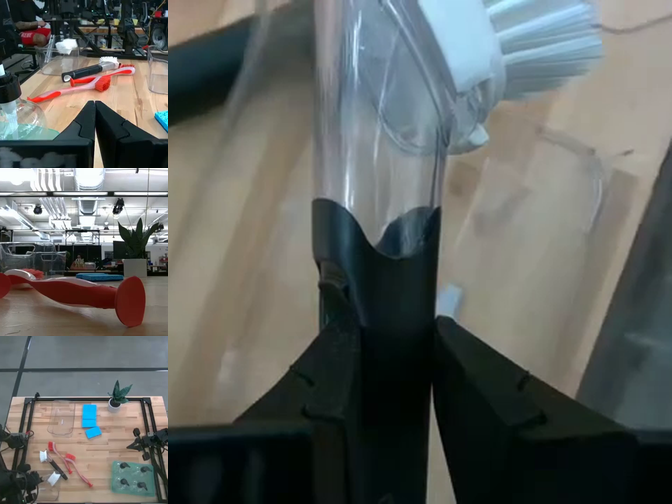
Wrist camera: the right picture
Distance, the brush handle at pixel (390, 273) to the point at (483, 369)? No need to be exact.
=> About 3 cm, straight-line.
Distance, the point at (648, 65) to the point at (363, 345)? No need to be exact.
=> About 28 cm, straight-line.
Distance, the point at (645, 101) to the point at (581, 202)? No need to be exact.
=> About 7 cm, straight-line.
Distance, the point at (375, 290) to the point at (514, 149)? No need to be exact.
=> About 21 cm, straight-line.
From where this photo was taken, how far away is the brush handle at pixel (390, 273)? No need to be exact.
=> Somewhere near 9 cm.
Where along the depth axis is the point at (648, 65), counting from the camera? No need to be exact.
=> The camera is 29 cm from the point at (648, 65).
